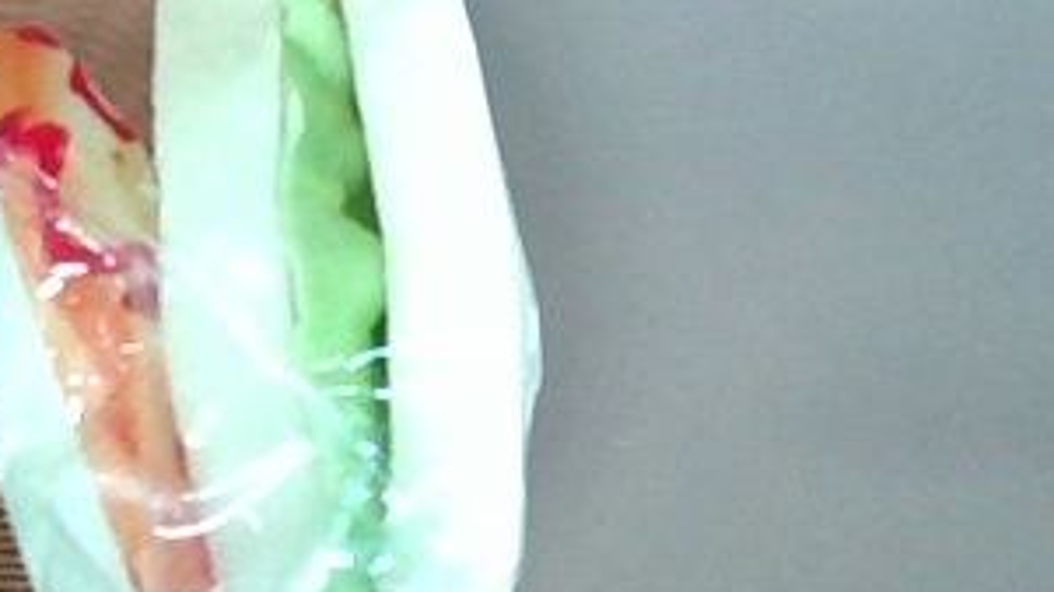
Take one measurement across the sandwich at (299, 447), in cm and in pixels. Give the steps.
True span ≈ 4.5 cm
Edges: (8, 509), (533, 399)
Apparent span = √((533 - 8)² + (509 - 399)²) = 536 px
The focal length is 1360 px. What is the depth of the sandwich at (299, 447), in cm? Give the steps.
Depth = focal length · true span / apparent span = 1360 · 4.5 / 536 = 11.4 cm
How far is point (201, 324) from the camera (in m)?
0.116
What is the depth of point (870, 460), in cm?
42.3
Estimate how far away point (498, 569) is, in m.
0.113
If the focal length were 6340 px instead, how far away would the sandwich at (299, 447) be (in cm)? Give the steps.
Depth = focal length · true span / apparent span = 6340 · 4.5 / 536 = 53.2 cm
